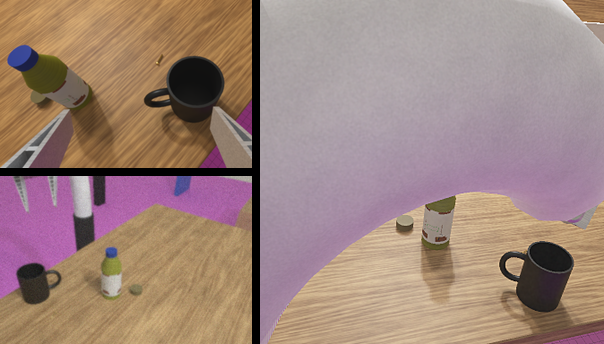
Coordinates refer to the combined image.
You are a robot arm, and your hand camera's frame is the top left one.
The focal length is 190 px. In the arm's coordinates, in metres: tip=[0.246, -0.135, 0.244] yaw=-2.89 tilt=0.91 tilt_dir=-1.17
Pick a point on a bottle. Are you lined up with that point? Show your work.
Bottle: at (50, 77)
Spot straight below the gripper: (169, 151)
Gap right in the image ≈ -0.142 m
Gap up in the image ≈ 0.086 m
Image right, in the arm's axes = (cos(yaw), sin(yaw)) = (cos(-2.89), sin(-2.89)) = (-0.969, -0.249)
Image up, in the arm's axes = (-sin(yaw), cos(yaw)) = (0.249, -0.969)
Move = gap right · image right + gap up · image up = -0.142 · (-0.969, -0.249) + 0.086 · (0.249, -0.969) = (0.159, -0.048) m
New position = tip + move = (0.246, -0.135) + (0.159, -0.048) = (0.405, -0.183) m
Length of the move = √(0.159² + (-0.048)²) = 0.166 m
Lined up (within 0.02 m)? 0.166 ≥ 0.02, so no
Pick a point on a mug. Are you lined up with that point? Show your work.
Mug: at (190, 88)
Spot straight below the gripper: (169, 151)
Gap right in the image ≈ 0.043 m
Gap up in the image ≈ 0.093 m
Image right, in the arm's axes = (cos(yaw), sin(yaw)) = (cos(-2.89), sin(-2.89)) = (-0.969, -0.249)
Image up, in the arm's axes = (-sin(yaw), cos(yaw)) = (0.249, -0.969)
Move = gap right · image right + gap up · image up = 0.043 · (-0.969, -0.249) + 0.093 · (0.249, -0.969) = (-0.019, -0.101) m
New position = tip + move = (0.246, -0.135) + (-0.019, -0.101) = (0.227, -0.236) m
Length of the move = √((-0.019)² + (-0.101)²) = 0.103 m
Lined up (within 0.02 m)? 0.103 ≥ 0.02, so no
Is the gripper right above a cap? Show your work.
Cap: at (39, 98)
Spot straight below the gripper: (169, 151)
Gap right in the image ≈ -0.229 m
Gap up in the image ≈ 0.094 m
Image right, in the arm's axes = (cos(yaw), sin(yaw)) = (cos(-2.89), sin(-2.89)) = (-0.969, -0.249)
Image up, in the arm's axes = (-sin(yaw), cos(yaw)) = (0.249, -0.969)
Move = gap right · image right + gap up · image up = -0.229 · (-0.969, -0.249) + 0.094 · (0.249, -0.969) = (0.245, -0.034) m
New position = tip + move = (0.246, -0.135) + (0.245, -0.034) = (0.491, -0.169) m
Length of the move = √(0.245² + (-0.034)²) = 0.247 m
Lined up (within 0.02 m)? 0.247 ≥ 0.02, so no
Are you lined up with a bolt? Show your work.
Bolt: at (159, 59)
Spot straight below the gripper: (169, 151)
Gap right in the image ≈ -0.006 m
Gap up in the image ≈ 0.156 m
Image right, in the arm's axes = (cos(yaw), sin(yaw)) = (cos(-2.89), sin(-2.89)) = (-0.969, -0.249)
Image up, in the arm's axes = (-sin(yaw), cos(yaw)) = (0.249, -0.969)
Move = gap right · image right + gap up · image up = -0.006 · (-0.969, -0.249) + 0.156 · (0.249, -0.969) = (0.045, -0.150) m
New position = tip + move = (0.246, -0.135) + (0.045, -0.150) = (0.291, -0.285) m
Length of the move = √(0.045² + (-0.150)²) = 0.157 m
Lined up (within 0.02 m)? 0.157 ≥ 0.02, so no
